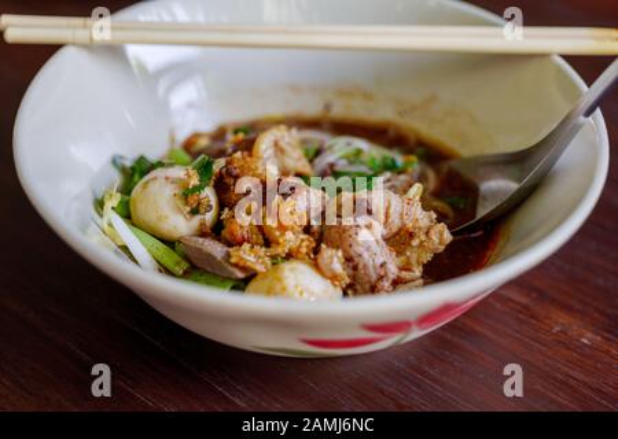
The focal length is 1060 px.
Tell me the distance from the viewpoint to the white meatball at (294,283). around 29.7 cm
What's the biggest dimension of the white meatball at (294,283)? around 2.6 cm
